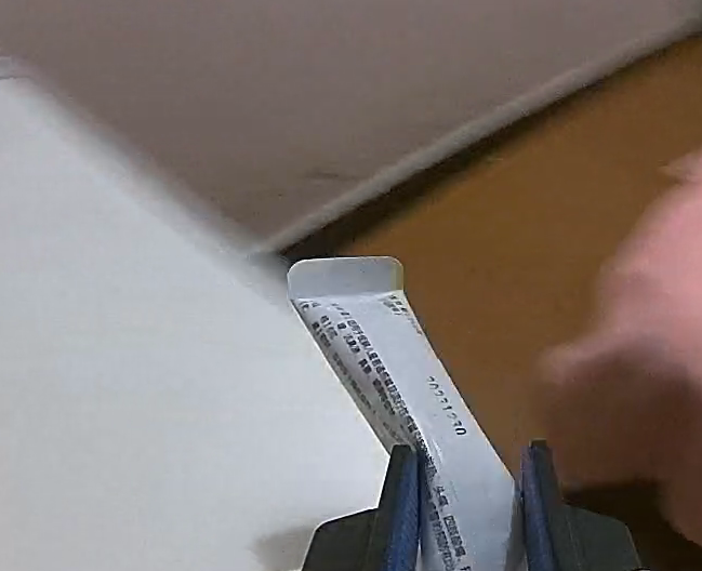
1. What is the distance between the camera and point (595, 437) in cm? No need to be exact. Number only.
62
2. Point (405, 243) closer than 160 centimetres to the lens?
yes
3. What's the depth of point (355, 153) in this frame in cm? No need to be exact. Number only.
113
